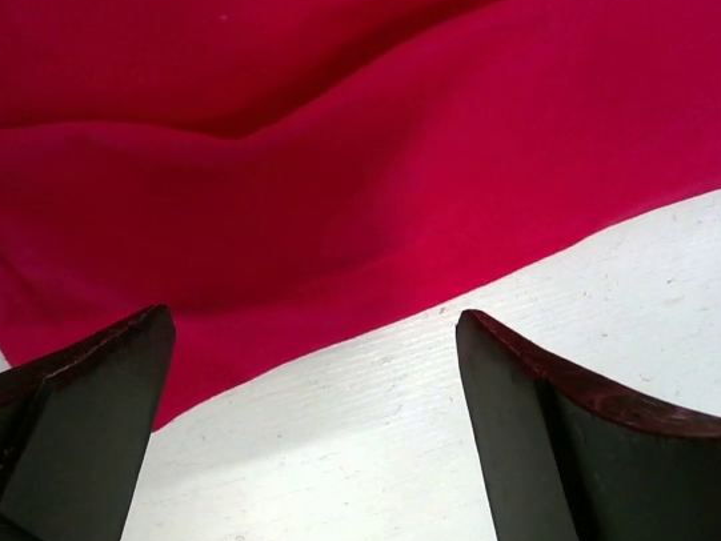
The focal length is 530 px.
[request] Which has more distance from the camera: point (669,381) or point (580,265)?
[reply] point (669,381)
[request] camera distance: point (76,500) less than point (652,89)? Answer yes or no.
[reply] yes
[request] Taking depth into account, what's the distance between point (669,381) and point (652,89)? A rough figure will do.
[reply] 181 mm
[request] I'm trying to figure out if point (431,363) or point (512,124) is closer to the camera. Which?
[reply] point (512,124)
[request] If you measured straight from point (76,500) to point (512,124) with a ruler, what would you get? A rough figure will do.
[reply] 161 mm
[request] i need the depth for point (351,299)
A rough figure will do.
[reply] 193 mm
